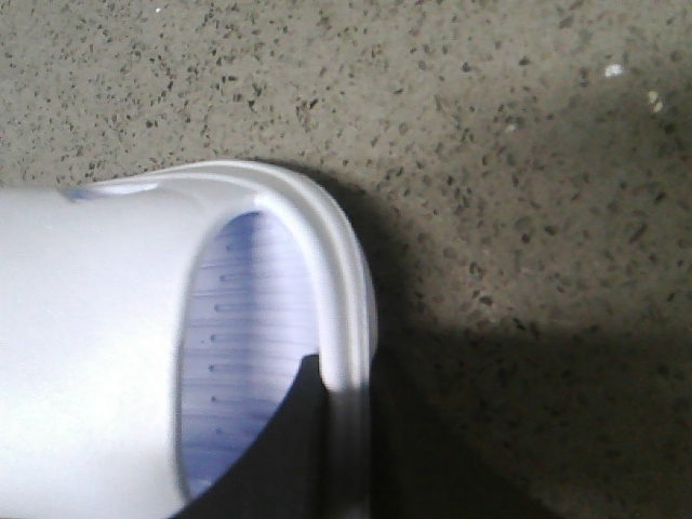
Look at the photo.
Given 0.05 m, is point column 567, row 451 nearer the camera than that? Nope
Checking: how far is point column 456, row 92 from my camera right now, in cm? Around 13.7 cm
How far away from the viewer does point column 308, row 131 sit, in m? Around 0.157 m
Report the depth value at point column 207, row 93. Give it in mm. Around 178 mm
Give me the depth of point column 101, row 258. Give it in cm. Around 14.1 cm
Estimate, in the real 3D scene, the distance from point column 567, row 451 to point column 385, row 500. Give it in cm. Around 7.0 cm
